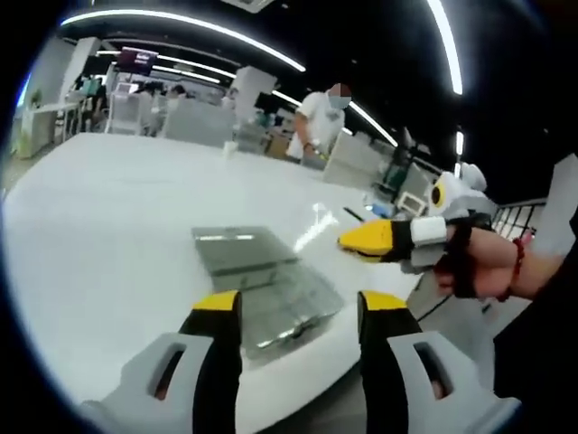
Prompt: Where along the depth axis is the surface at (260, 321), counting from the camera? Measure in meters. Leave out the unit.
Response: 0.233

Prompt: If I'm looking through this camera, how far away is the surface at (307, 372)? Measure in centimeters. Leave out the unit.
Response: 18.0

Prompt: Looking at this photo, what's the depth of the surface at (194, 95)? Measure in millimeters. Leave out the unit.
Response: 4253

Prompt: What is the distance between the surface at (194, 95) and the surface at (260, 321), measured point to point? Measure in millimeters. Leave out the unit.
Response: 6076

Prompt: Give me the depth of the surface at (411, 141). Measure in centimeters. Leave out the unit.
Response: 178.2

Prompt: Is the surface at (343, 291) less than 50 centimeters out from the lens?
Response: yep

